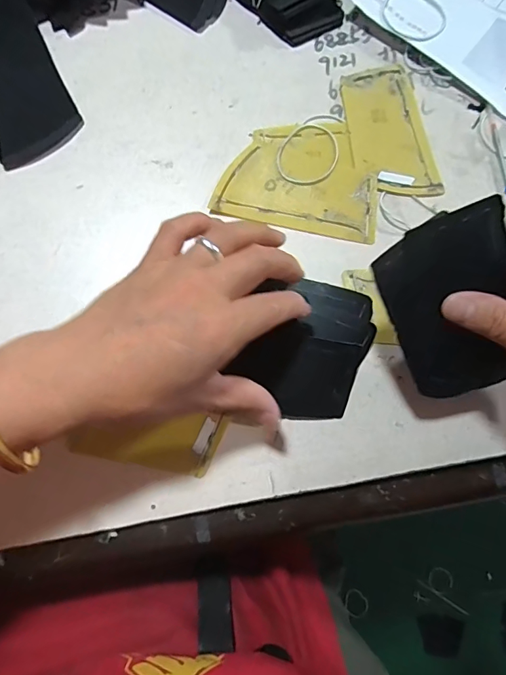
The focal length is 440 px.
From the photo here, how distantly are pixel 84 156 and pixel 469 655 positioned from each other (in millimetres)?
1147

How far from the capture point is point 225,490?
0.970 feet

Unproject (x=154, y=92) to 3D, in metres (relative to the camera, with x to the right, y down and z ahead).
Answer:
(-0.080, -0.200, 0.360)

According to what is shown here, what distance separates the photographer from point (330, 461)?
0.981 ft

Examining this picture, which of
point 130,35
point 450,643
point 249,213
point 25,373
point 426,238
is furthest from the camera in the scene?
point 450,643

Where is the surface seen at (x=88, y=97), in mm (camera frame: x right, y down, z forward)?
(-133, -193, 357)

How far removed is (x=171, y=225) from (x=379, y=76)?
23.8 centimetres

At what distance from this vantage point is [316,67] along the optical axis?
0.368m

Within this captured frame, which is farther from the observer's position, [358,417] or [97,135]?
[97,135]

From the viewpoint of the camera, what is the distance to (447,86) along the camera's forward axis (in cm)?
36.2

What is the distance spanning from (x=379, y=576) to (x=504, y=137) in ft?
3.032

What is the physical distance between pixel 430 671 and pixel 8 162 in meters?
1.195

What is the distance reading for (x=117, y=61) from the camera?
367mm

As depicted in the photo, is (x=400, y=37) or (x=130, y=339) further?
(x=400, y=37)

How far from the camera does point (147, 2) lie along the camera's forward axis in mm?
376

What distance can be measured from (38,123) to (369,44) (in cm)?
27.9

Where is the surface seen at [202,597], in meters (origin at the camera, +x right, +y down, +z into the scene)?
(-0.039, 0.197, 0.336)

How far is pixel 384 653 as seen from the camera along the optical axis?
37.79 inches

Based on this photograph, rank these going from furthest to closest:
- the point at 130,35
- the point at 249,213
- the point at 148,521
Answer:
the point at 130,35, the point at 249,213, the point at 148,521

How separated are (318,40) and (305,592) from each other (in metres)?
0.477

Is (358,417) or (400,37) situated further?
(400,37)

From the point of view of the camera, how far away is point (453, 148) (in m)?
0.352

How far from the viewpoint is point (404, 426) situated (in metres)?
0.304
